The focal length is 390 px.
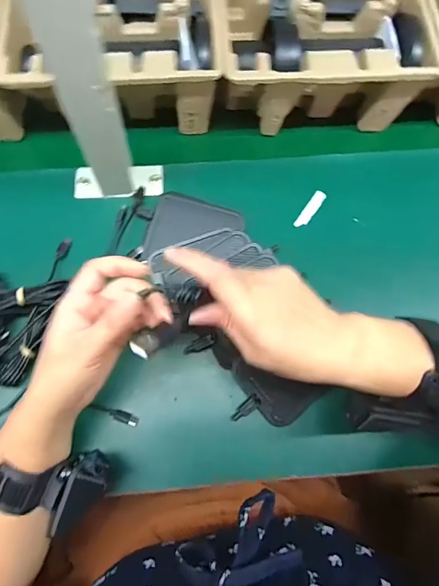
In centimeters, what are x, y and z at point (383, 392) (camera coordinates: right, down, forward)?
(11.2, 6.8, 28.0)

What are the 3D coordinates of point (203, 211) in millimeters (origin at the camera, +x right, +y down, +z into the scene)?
(-18, -94, 437)

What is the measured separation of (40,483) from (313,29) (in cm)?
53.5

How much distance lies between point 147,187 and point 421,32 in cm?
33.6

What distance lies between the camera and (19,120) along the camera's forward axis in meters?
0.46

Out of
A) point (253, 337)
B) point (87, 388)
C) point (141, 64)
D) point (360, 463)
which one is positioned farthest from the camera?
point (360, 463)

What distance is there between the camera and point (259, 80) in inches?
15.09

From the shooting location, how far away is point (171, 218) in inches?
16.95

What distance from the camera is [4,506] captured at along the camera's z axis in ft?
0.97

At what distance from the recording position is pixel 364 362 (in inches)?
10.99

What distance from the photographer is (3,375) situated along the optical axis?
383mm

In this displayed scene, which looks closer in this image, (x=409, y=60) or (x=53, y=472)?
(x=53, y=472)

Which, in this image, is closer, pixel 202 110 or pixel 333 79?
pixel 333 79

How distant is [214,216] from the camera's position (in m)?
0.44

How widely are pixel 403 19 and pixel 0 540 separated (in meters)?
0.63

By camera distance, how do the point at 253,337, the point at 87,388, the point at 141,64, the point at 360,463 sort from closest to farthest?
the point at 253,337, the point at 87,388, the point at 141,64, the point at 360,463

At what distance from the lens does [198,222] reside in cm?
43.6

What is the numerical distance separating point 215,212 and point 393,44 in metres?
0.26

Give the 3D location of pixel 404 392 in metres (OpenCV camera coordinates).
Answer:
(0.126, 0.067, 0.278)

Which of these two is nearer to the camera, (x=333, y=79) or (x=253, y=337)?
(x=253, y=337)

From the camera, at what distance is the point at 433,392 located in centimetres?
28.0

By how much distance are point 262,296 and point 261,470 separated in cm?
27.8

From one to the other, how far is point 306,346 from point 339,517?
23.0 cm
